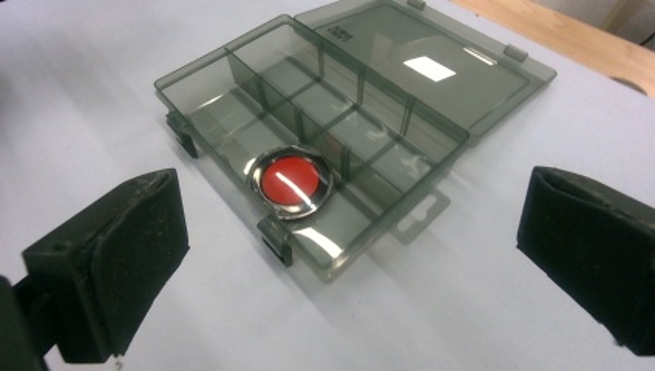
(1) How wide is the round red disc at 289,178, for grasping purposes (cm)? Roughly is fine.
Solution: That'd be about 4 centimeters.
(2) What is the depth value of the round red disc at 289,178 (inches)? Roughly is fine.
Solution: Roughly 9 inches.
